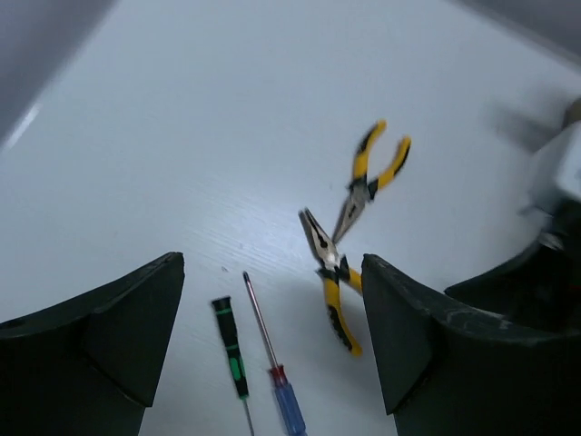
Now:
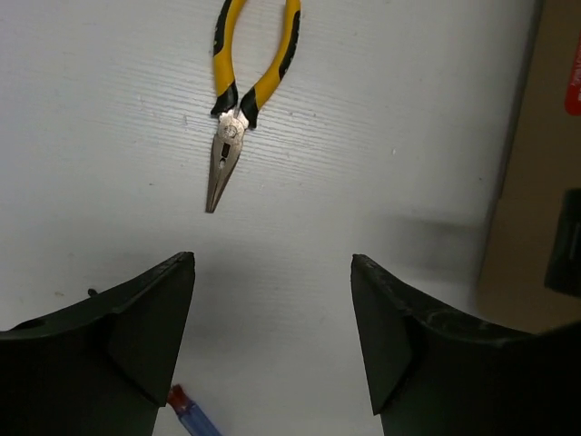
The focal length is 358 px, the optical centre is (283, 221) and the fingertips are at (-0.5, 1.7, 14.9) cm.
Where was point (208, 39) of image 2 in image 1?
[355, 147]
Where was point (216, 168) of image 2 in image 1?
[345, 218]
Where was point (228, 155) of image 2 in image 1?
[353, 213]
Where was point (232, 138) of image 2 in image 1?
[358, 203]
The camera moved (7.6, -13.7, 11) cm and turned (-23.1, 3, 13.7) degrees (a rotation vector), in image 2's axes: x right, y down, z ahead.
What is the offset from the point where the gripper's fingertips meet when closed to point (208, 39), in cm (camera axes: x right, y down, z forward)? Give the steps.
Match in image 1: (355, 147)
Lens distortion: small
Without the rotation = (355, 147) rotated by (23.1, -3, -13.7) degrees = (305, -42)
Parallax in x = 305 - 208 = 97 px
Pixels from centre = 305 - 283 = 22 px
Depth = (focal length · move right - pixels from centre · move ahead) / parallax = (358 · 7.6 - 22 · 11) / 97 = (2720.8 - 242) / 97 = 2478.8 / 97 = 25.6 cm
Right of the camera = (x - centre x) · depth / focal length = (208 - 283) · 25.6 / 358 = -5.4 cm
Down from the camera = (y - centre y) · depth / focal length = (39 - 221) · 25.6 / 358 = -13.0 cm
Offset = (right, down, depth) - fingertips = (-5.4, -13.0, 25.6) - (-0.5, 1.7, 14.9) = (-4.9, -14.7, 10.7) cm
Between the fingers? no
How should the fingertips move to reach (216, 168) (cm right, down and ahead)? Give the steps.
Match in image 1: (345, 218)
Lens distortion: small
Without the rotation = (345, 218) rotated by (23.1, -3, -13.7) degrees = (310, 52)
Parallax in y = 52 - 168 = -116 px
Pixels from centre = 52 - 221 = -169 px
Depth = (focal length · move down - pixels from centre · move ahead) / parallax = (358 · (-13.7) - (-169) · 11) / (-116) = (-4904.6 - (-1859)) / (-116) = -3045.6 / (-116) = 26.3 cm
Right of the camera = (x - centre x) · depth / focal length = (216 - 283) · 26.3 / 358 = -4.9 cm
Down from the camera = (y - centre y) · depth / focal length = (168 - 221) · 26.3 / 358 = -3.9 cm
Offset = (right, down, depth) - fingertips = (-4.9, -3.9, 26.3) - (-0.5, 1.7, 14.9) = (-4.4, -5.6, 11.4) cm
Between the fingers? no
